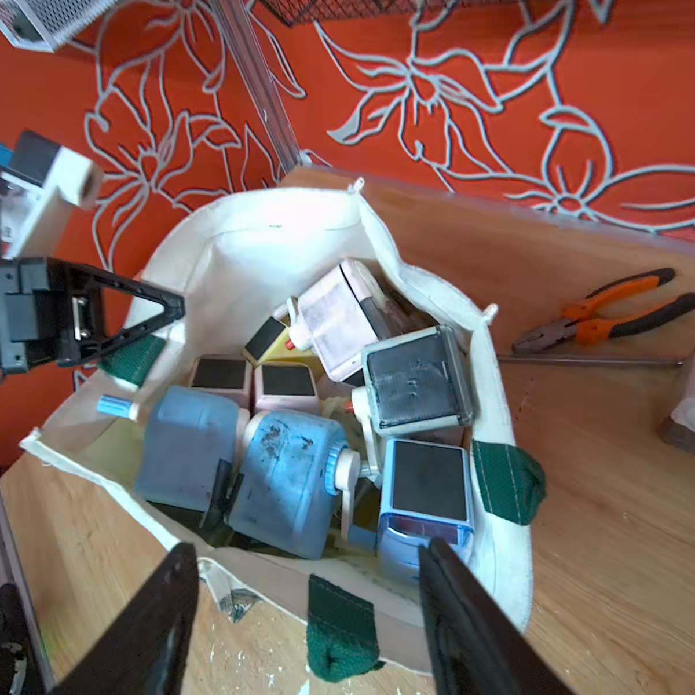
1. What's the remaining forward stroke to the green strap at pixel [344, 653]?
approx. 4.2cm
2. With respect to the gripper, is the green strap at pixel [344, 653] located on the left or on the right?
right
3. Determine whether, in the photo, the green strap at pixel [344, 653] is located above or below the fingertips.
below
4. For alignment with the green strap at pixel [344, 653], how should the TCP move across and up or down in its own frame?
right 1.5cm, down 12.2cm
